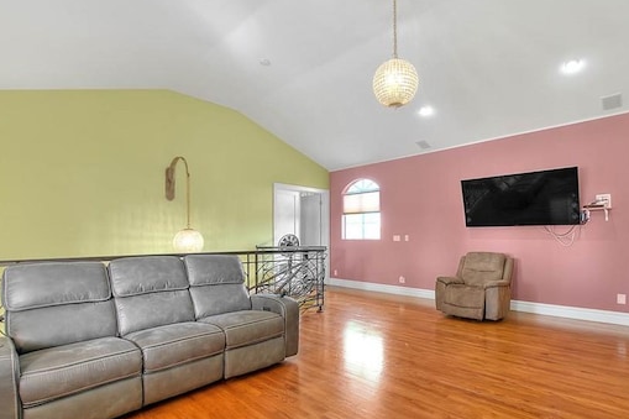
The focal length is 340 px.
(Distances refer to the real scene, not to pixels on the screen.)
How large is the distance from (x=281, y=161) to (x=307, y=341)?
179 inches

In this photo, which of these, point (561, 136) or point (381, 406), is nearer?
point (381, 406)

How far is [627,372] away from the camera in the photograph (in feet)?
8.63

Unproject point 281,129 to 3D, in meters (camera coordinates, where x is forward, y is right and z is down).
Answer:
(7.15, -0.64, -1.63)

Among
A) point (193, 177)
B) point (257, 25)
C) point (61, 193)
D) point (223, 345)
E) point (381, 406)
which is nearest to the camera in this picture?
point (381, 406)

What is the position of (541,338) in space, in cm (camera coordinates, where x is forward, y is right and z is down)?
(363, 266, 150)

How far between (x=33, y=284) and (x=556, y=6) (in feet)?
16.6

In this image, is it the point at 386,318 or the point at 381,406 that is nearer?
the point at 381,406

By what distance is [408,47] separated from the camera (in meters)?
4.20

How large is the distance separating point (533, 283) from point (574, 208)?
1269 millimetres

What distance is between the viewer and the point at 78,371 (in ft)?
7.01

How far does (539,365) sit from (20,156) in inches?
258

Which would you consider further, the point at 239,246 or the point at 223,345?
the point at 239,246

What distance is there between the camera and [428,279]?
20.4 feet

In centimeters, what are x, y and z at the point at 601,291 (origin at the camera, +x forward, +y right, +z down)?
(421, 393, 111)

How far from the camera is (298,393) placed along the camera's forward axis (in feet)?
8.44

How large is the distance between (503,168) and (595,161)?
121 cm

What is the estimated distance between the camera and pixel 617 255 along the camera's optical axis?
4105 millimetres

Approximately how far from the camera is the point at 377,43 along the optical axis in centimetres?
426

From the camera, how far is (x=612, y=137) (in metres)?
4.23

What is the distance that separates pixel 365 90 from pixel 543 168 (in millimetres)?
2940

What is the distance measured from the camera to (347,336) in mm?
3937

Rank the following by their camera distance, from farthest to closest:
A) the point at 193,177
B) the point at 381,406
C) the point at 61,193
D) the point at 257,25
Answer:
the point at 193,177 → the point at 61,193 → the point at 257,25 → the point at 381,406
